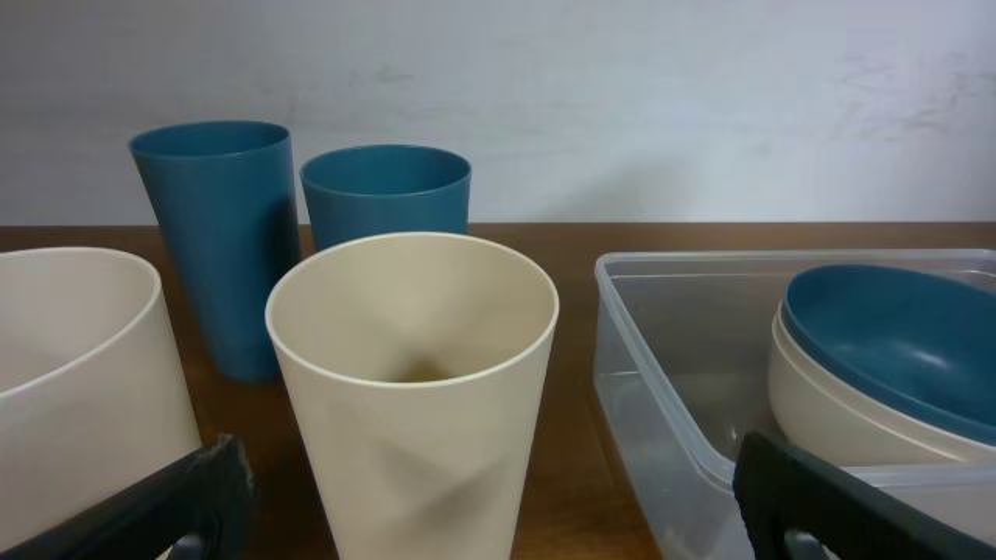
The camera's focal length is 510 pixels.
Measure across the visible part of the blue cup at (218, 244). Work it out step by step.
Actual size ~ 18.1 cm
Endpoints: (208, 121), (230, 377)
Size in the image = sqrt((230 - 208)**2 + (377 - 121)**2) = 257 px
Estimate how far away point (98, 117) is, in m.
0.54
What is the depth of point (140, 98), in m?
0.54
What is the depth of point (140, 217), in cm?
59.6
